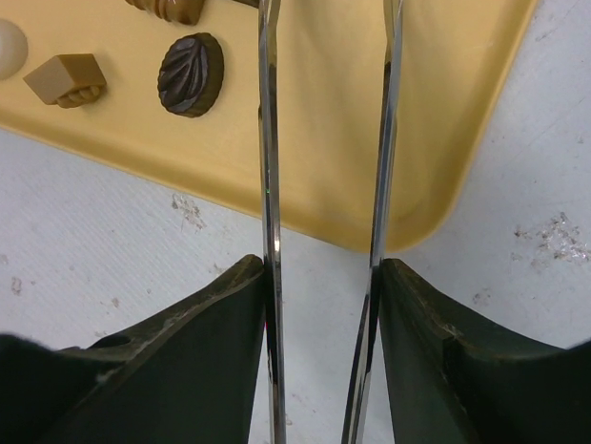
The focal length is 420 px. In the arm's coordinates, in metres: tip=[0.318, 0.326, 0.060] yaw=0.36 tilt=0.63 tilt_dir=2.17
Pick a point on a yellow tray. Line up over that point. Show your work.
Yellow tray: at (196, 155)
Going straight down, the gripper lands at: (337, 232)
Offset right in the image ≈ -0.067 m
Offset up in the image ≈ 0.033 m
Image right, in the arm's axes = (cos(yaw), sin(yaw)) = (cos(0.36), sin(0.36)) = (0.936, 0.352)
Image up, in the arm's axes = (-sin(yaw), cos(yaw)) = (-0.352, 0.936)
Move = offset right * image right + offset up * image up = -0.067 * (0.936, 0.352) + 0.033 * (-0.352, 0.936) = (-0.074, 0.007) m
Target = tip + move = (0.318, 0.326) + (-0.074, 0.007) = (0.244, 0.333) m
Length of the move = sqrt((-0.074)^2 + 0.007^2) = 0.074 m
Lined up already (within 0.02 m)? 0.074 >= 0.02, so no
